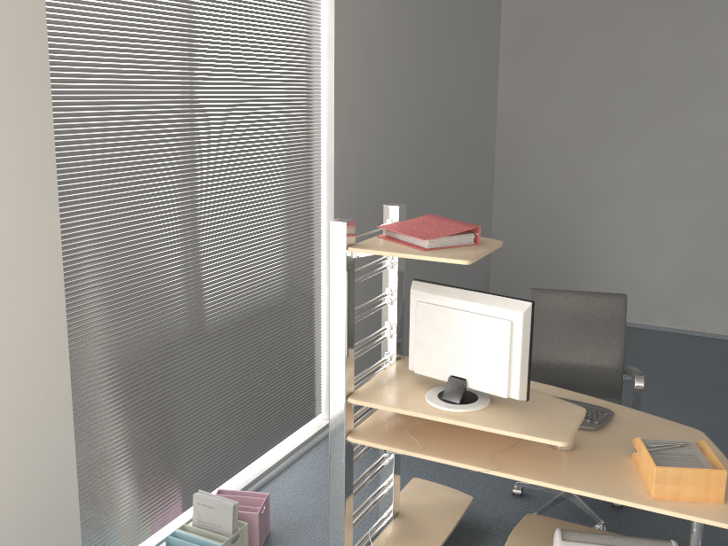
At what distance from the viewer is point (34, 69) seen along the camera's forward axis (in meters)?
2.58

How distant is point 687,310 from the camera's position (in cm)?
675

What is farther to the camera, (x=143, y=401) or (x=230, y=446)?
(x=230, y=446)

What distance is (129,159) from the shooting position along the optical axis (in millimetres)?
3124

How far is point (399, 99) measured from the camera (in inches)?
205

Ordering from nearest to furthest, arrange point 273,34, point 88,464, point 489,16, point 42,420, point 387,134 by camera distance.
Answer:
point 42,420, point 88,464, point 273,34, point 387,134, point 489,16

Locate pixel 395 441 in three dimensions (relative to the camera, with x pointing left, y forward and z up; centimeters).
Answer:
(-12, 300, -64)

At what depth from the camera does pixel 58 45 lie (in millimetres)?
2744

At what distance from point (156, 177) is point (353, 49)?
5.74 ft

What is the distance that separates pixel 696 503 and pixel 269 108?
8.60ft

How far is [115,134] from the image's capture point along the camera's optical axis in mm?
3040

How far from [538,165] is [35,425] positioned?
17.4ft

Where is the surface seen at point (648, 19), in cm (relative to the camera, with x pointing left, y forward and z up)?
(-235, 642, 209)

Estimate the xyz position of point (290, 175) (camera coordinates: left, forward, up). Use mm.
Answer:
(396, 4215, 522)

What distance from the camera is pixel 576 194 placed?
22.9 feet

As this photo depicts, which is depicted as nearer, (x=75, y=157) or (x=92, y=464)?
(x=75, y=157)

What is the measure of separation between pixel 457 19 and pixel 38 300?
4.29 meters

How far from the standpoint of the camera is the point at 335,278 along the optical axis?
9.59 ft

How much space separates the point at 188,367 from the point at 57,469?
844mm

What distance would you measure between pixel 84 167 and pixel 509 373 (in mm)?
1738

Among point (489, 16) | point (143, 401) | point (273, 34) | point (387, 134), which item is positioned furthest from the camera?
point (489, 16)

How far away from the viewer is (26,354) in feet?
8.86

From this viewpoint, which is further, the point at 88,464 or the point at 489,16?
the point at 489,16
